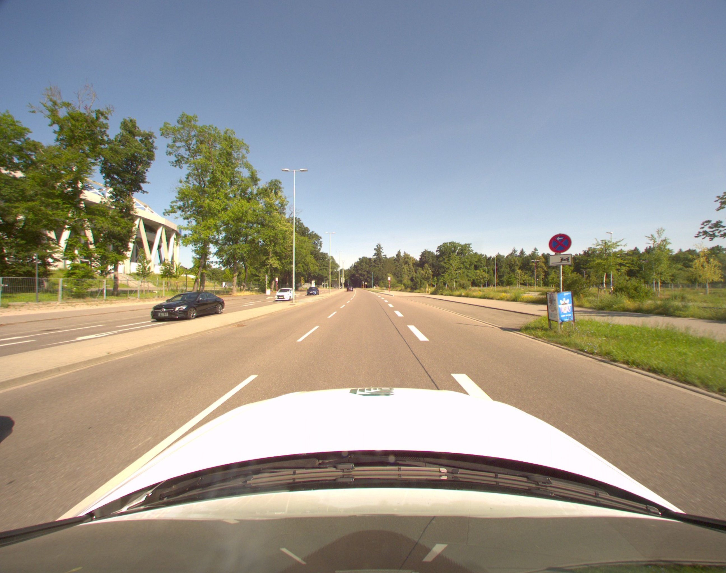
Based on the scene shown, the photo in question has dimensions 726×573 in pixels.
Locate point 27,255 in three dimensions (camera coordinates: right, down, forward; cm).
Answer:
(-3662, -308, 2920)

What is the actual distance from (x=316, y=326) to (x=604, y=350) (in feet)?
27.2

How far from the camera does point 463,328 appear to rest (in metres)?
9.32

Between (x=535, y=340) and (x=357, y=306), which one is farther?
(x=357, y=306)

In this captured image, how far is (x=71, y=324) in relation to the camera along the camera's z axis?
13.0m

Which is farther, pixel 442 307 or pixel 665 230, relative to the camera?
pixel 665 230

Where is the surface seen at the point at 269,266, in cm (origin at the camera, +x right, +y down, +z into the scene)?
(-1984, -372, 5486)

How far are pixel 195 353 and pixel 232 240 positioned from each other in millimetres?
41730

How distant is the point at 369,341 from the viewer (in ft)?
23.7

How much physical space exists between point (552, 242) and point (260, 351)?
897cm

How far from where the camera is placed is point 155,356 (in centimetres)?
608

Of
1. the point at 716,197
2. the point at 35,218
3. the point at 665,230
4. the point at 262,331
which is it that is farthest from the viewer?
the point at 665,230

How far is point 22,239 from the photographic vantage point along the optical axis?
2784 centimetres

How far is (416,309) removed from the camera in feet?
55.4

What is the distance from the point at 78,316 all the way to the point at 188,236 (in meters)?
17.9

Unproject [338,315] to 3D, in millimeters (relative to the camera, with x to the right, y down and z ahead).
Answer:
(-1548, 1569, 14226)

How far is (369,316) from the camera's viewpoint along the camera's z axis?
1315cm

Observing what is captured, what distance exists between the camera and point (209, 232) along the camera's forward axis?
30.0 m

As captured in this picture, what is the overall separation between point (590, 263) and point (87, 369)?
22.2 meters

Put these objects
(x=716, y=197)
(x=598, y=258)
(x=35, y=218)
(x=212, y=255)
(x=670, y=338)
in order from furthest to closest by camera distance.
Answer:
1. (x=212, y=255)
2. (x=35, y=218)
3. (x=598, y=258)
4. (x=716, y=197)
5. (x=670, y=338)

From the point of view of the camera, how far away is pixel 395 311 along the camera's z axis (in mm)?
15617

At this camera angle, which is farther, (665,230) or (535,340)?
(665,230)

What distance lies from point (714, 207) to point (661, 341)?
952cm
